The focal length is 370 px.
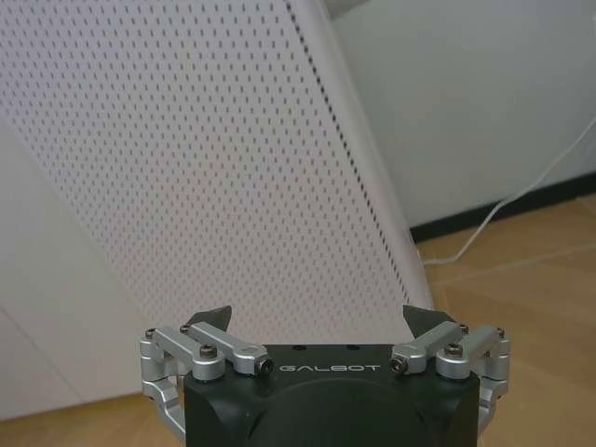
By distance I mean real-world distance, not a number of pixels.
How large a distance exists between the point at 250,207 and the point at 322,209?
0.12 meters

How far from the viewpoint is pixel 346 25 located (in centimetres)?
87.9

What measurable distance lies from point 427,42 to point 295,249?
616 mm

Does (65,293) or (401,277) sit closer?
(401,277)

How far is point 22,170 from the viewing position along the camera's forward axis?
676 mm

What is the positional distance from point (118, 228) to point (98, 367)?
43.1cm

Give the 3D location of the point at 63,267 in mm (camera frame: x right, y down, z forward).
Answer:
(-503, 80, 769)

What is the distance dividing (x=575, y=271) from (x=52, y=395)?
4.290 ft

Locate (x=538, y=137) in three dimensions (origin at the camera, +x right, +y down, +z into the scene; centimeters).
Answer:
(60.2, -23.5, 92.1)

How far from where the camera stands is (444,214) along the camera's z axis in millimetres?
1079

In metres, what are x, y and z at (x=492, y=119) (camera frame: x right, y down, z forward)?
(0.483, -0.280, 0.920)

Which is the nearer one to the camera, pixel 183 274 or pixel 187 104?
pixel 187 104

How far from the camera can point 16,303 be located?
0.83 m

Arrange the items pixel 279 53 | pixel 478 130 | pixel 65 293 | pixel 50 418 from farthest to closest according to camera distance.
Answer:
pixel 50 418, pixel 478 130, pixel 65 293, pixel 279 53

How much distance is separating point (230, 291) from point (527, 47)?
0.85m

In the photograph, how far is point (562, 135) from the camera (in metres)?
0.91

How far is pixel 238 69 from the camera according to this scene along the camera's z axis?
513 millimetres

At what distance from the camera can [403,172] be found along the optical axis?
1035 mm

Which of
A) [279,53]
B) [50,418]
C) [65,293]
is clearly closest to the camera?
[279,53]

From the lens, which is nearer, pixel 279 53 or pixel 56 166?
pixel 279 53

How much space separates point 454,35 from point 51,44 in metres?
0.81

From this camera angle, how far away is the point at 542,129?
91.0cm

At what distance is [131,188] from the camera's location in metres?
0.64
